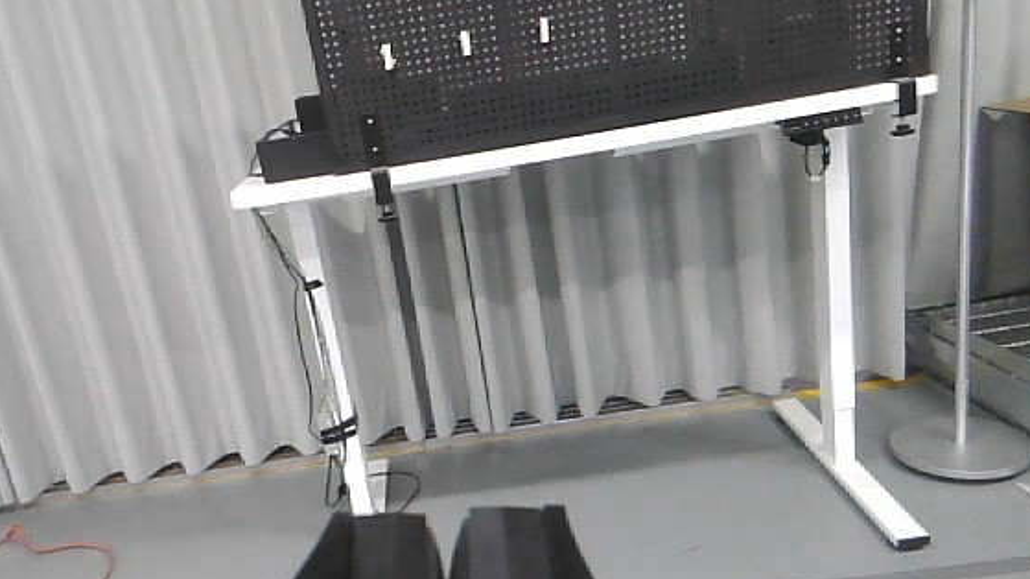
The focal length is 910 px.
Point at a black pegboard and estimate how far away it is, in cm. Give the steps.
Location: (669, 28)
Edge pixels: (314, 50), (925, 50)
Size in the image = 925 - 314 = 611 px
Physical size ≈ 98.5 cm
Depth = focal length · physical size / size in the image = 910 · 98.5 / 611 = 146.7 cm
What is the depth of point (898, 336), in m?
2.308
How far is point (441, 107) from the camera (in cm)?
148.7
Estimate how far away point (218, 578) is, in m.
1.969
